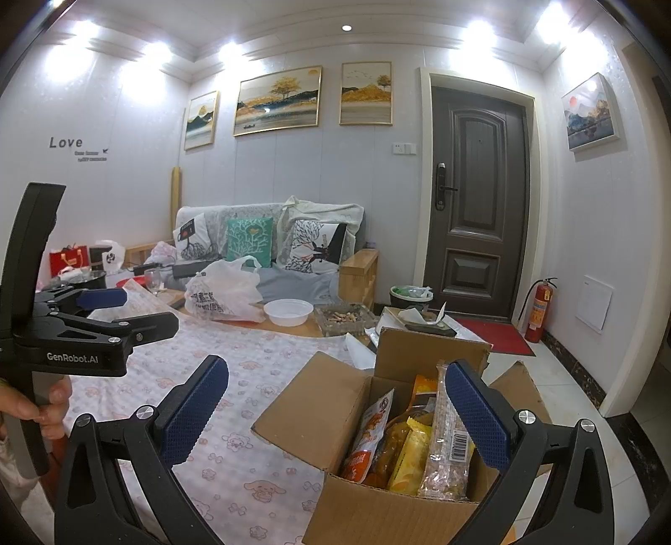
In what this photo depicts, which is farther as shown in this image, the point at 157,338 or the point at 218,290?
the point at 218,290

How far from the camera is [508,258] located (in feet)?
5.951

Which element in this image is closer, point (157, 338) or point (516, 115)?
point (157, 338)

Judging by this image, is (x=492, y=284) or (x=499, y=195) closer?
(x=499, y=195)

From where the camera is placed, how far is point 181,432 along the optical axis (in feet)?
0.214

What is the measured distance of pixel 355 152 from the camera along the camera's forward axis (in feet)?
5.605

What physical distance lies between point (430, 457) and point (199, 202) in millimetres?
2533

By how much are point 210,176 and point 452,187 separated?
209.0 centimetres

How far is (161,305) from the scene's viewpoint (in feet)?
2.195

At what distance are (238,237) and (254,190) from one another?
46.0cm

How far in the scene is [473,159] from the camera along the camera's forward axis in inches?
66.28

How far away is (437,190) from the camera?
5.985ft

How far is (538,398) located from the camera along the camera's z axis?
0.165 m

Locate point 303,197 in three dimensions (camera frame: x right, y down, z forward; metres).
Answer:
(-0.236, -0.671, 1.876)

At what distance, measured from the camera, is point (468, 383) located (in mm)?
87

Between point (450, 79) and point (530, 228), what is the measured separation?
1.366 metres

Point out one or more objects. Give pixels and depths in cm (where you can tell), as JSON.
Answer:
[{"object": "open box", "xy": [331, 414], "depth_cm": 22.9}, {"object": "long clear bar", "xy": [446, 444]}, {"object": "yellow packet", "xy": [409, 457], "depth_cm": 18.4}, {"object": "orange pouch", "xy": [369, 432], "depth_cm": 22.9}]

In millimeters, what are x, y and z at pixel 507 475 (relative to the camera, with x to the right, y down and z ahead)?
(46, 51, 43)
